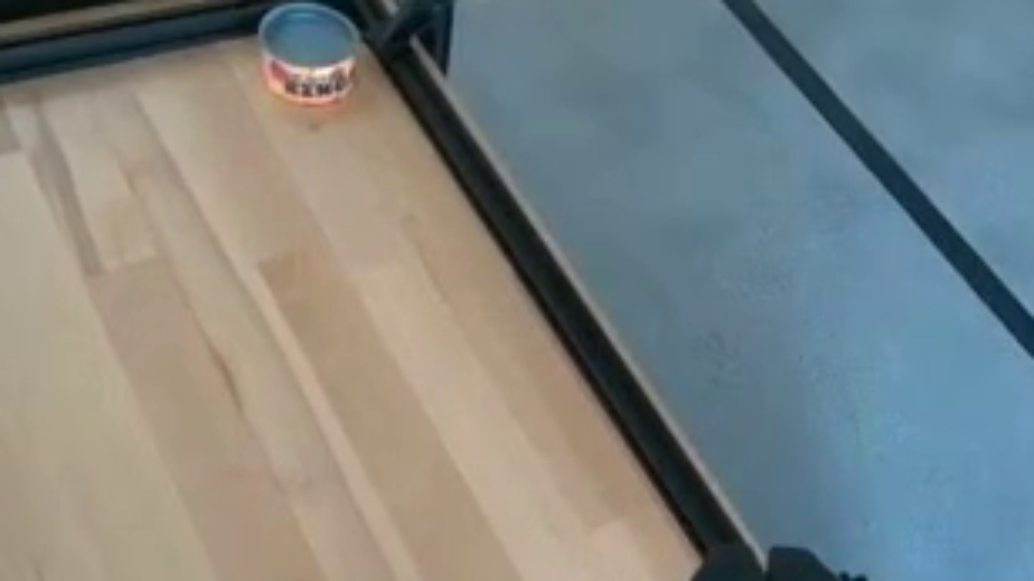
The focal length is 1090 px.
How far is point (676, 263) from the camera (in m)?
1.90
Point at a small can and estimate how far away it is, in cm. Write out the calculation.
Pixel: (310, 58)
Edge pixels: (260, 53), (357, 53)
Apparent size = 357 - 260 = 97 px
True size ~ 6.3 cm
Distance from the camera = focal length * true size / apparent size = 1090 * 6.3 / 97 = 70.8 cm
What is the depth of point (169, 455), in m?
0.58
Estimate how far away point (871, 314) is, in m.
1.94
